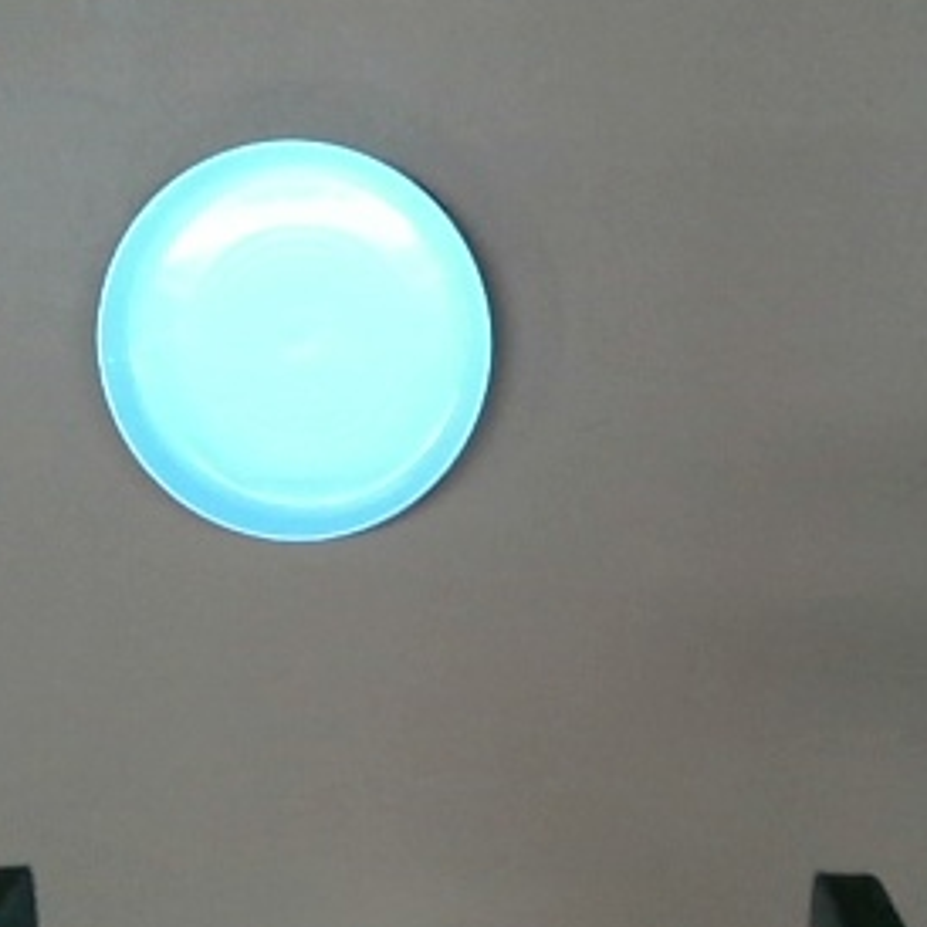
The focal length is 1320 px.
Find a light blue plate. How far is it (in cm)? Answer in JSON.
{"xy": [296, 326], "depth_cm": 62.0}
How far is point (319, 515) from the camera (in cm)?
62.4
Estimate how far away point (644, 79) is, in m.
0.602
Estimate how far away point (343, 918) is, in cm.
66.0
